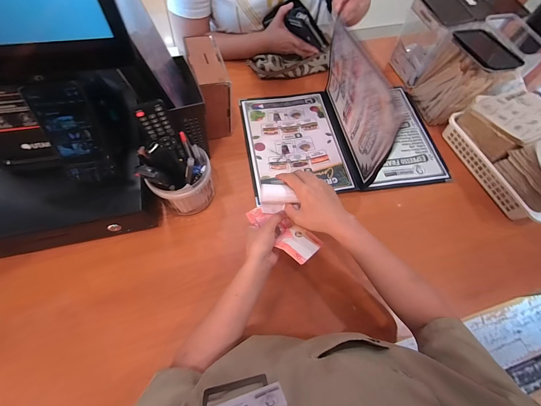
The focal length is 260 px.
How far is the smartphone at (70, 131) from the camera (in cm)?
39.5
